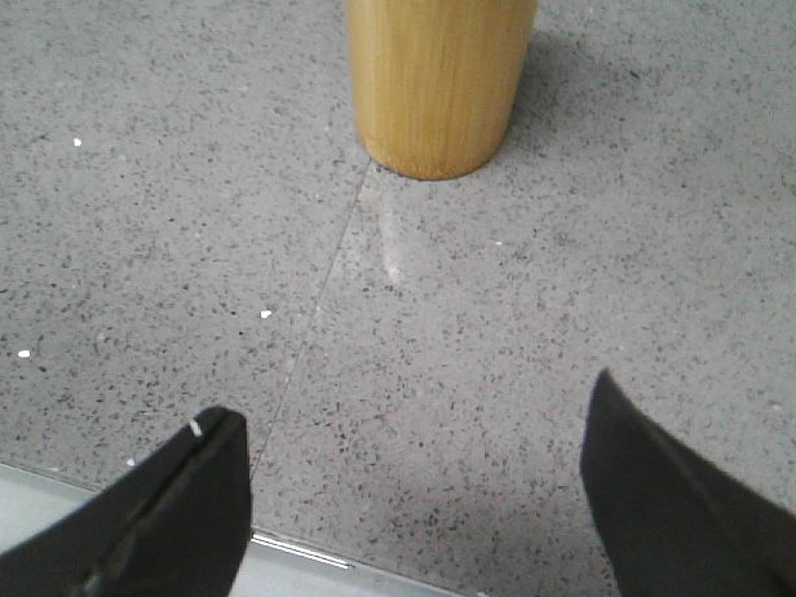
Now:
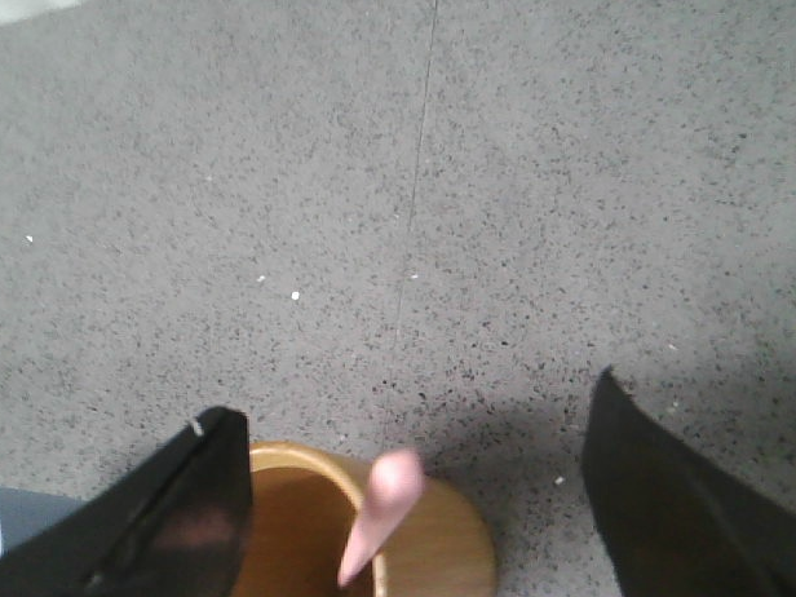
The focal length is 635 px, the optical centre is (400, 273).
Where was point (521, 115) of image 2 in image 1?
out of view
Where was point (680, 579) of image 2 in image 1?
on the gripper
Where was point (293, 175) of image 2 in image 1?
out of view
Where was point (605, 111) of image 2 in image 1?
out of view
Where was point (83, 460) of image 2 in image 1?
[81, 0]
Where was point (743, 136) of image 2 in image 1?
out of view
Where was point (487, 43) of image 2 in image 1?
out of view
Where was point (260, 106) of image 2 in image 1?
out of view
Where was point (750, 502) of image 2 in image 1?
on the gripper
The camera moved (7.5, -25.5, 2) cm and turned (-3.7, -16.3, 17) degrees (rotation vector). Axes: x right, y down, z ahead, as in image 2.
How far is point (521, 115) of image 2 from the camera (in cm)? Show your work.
Same point in image 1: out of view, so can't triangulate
Estimated depth ≈ 36.7 cm
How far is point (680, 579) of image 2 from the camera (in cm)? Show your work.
Same point in image 1: it moves with the camera, so can't triangulate
Estimated depth ≈ 8.0 cm
